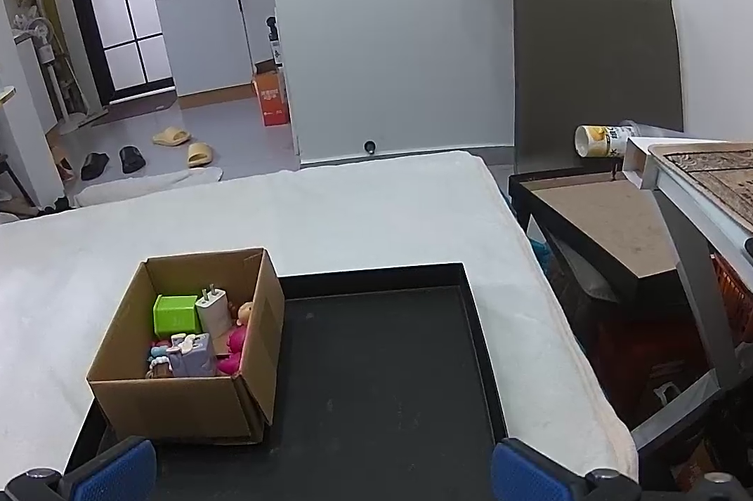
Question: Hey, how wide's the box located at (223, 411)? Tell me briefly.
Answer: Something like 18.2 cm.

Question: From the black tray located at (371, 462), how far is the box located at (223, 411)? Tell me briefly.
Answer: approx 14.1 cm

